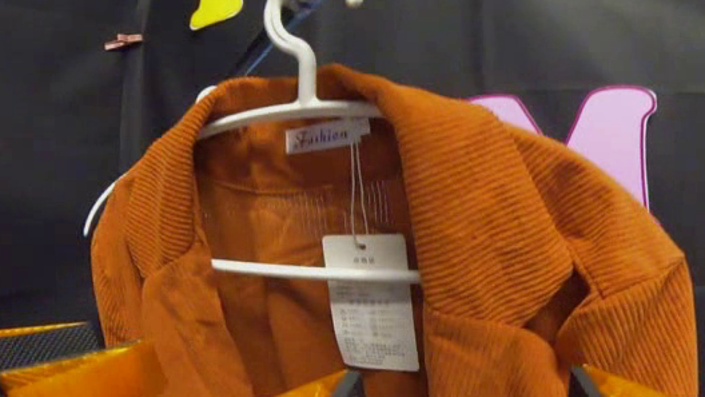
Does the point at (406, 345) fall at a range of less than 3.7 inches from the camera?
nope
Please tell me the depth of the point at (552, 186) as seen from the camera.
It's about 7.4 inches away.
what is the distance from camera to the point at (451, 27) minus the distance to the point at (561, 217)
That's about 20.2 inches.
